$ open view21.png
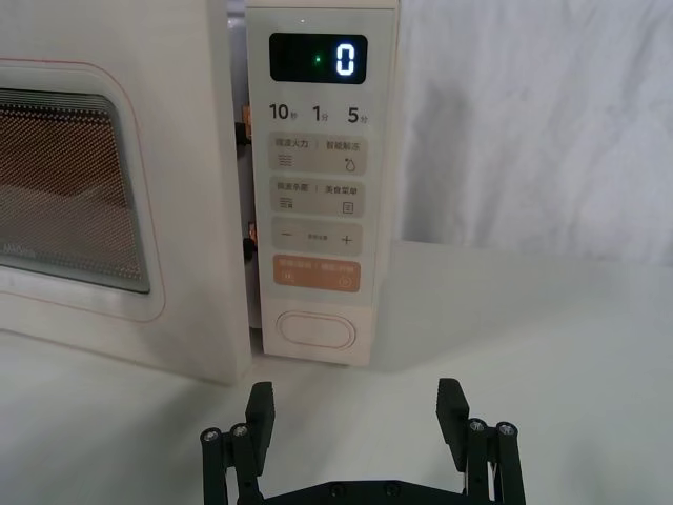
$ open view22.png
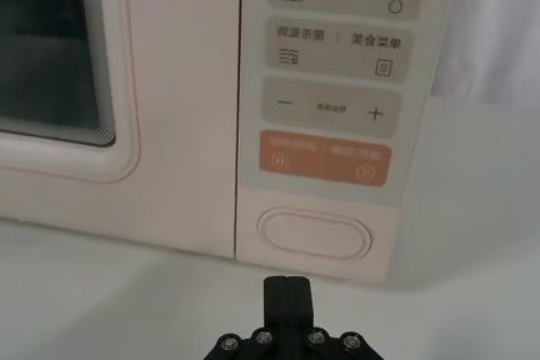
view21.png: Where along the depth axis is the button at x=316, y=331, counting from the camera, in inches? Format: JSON {"value_in": 11.7}
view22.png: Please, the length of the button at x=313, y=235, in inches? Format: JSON {"value_in": 2.3}
